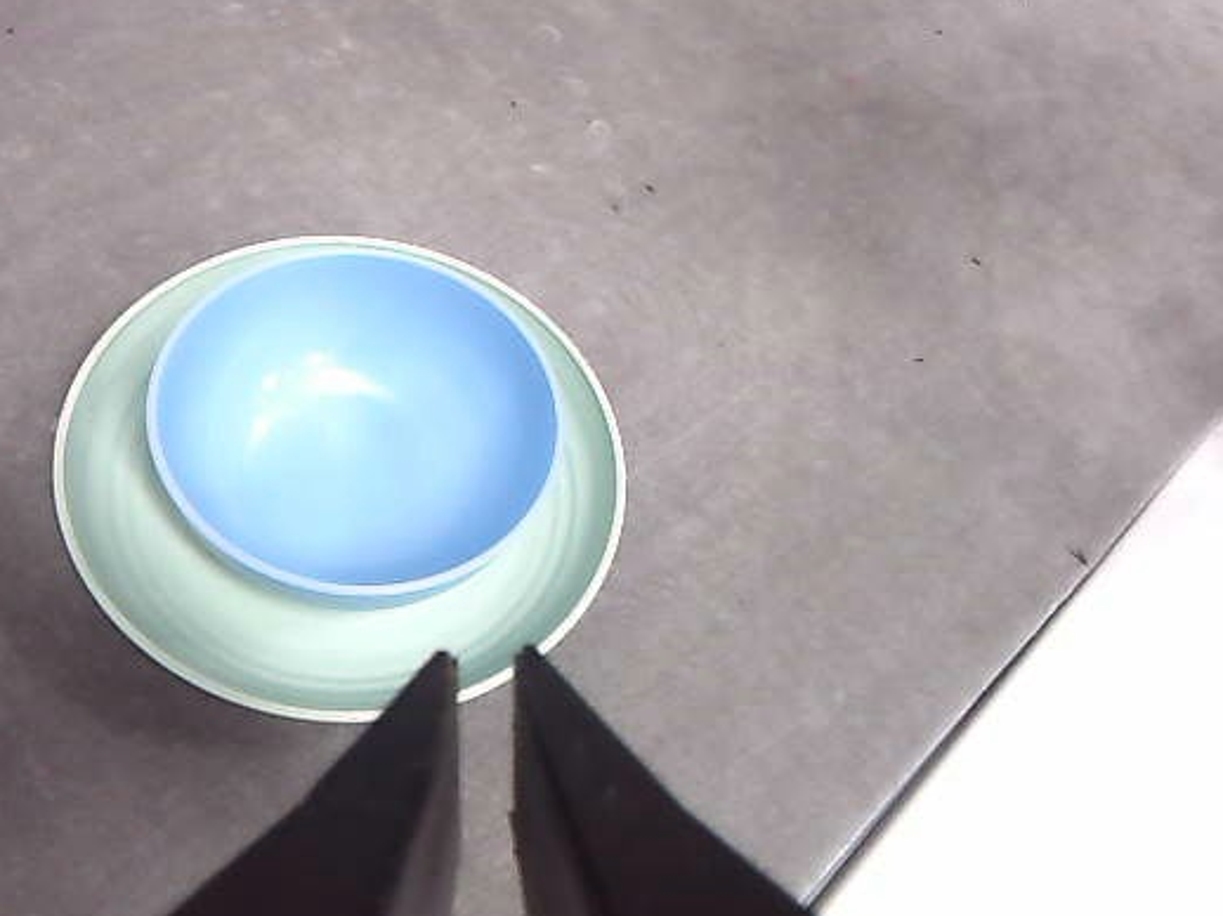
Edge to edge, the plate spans 20 cm.
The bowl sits 41 cm from the camera.
